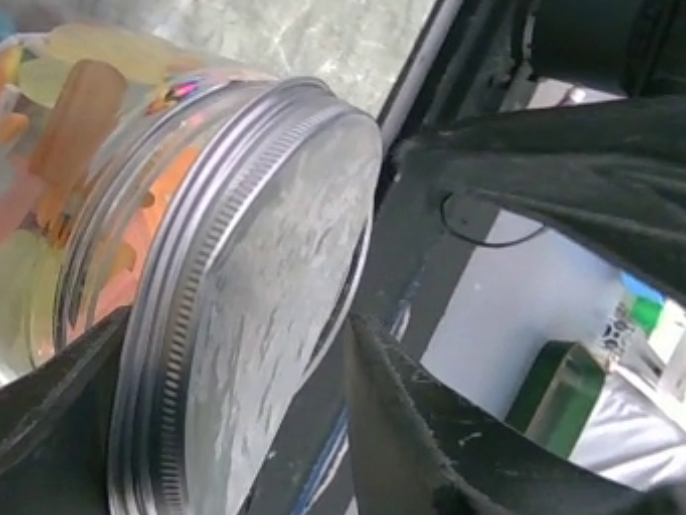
depth of the spot at (x=184, y=419) - 12.0cm.
closer to camera (the spot at (x=636, y=53) vs the spot at (x=111, y=278)) - The spot at (x=111, y=278).
excess range of the spot at (x=407, y=53) relative to the spot at (x=51, y=417) - 26.8cm.
distance camera to the spot at (x=115, y=425) - 11.9cm.
